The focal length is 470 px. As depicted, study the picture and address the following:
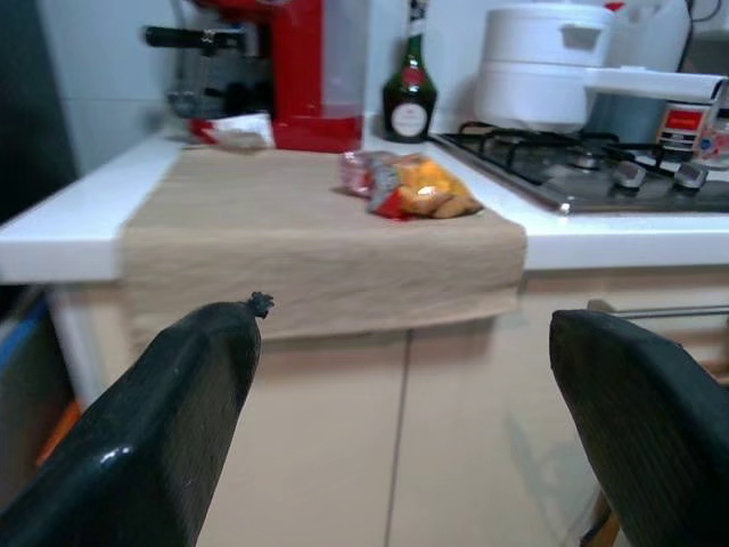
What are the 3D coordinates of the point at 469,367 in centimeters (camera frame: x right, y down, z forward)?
(10.7, 9.7, 48.1)

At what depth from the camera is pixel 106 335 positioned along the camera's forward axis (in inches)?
15.29

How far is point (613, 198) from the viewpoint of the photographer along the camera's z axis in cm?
48.5

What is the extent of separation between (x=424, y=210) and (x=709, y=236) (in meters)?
0.284

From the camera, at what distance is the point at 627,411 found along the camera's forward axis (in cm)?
7.3

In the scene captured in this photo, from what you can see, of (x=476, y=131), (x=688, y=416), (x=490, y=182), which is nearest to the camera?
(x=688, y=416)

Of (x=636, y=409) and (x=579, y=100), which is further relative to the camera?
(x=579, y=100)

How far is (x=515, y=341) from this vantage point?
0.475m

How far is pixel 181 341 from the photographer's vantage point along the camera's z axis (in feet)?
0.241

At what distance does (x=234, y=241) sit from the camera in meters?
0.353

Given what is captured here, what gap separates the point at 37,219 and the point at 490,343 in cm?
41.4

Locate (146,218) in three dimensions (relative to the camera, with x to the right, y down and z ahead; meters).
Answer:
(-0.177, -0.045, 0.372)

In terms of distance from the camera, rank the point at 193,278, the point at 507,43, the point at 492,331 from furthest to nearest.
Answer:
the point at 507,43 → the point at 492,331 → the point at 193,278

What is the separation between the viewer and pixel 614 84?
0.650 m

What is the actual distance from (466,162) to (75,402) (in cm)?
57.1

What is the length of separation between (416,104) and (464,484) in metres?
0.582

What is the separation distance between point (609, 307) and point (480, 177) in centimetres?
23.2

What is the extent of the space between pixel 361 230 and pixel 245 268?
97 mm

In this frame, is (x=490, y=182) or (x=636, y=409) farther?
(x=490, y=182)

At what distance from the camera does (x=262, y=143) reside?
25.56 inches

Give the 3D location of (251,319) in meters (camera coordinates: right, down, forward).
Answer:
(-0.024, 0.009, 0.096)

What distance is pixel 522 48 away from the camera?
66.7cm

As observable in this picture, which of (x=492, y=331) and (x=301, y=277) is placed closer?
(x=301, y=277)
